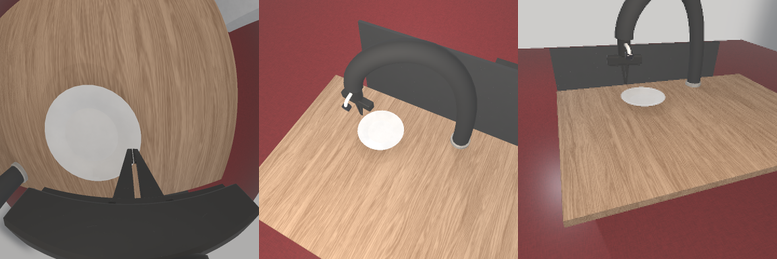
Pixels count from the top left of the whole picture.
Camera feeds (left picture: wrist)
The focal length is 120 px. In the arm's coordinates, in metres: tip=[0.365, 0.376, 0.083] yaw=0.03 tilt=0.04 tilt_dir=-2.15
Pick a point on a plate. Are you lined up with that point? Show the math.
Plate: at (91, 131)
Going straight down, the gripper lands at: (130, 131)
Error right in the picture: about -0.085 m
Error up in the picture: about -0.007 m
Picture right, in the arm's axes = (cos(yaw), sin(yaw)) = (cos(0.03), sin(0.03)) = (1.000, 0.030)
Picture up, in the arm's axes = (-sin(yaw), cos(yaw)) = (-0.030, 1.000)
Move = error right * picture right + error up * picture up = -0.085 * (1.000, 0.030) + (-0.007) * (-0.030, 1.000) = (-0.085, -0.010) m
Target = tip + move = (0.365, 0.376) + (-0.085, -0.010) = (0.280, 0.366) m
Distance to move = sqrt((-0.085)^2 + (-0.010)^2) = 0.086 m
Lined up (within 0.02 m)? 0.086 >= 0.02, so no
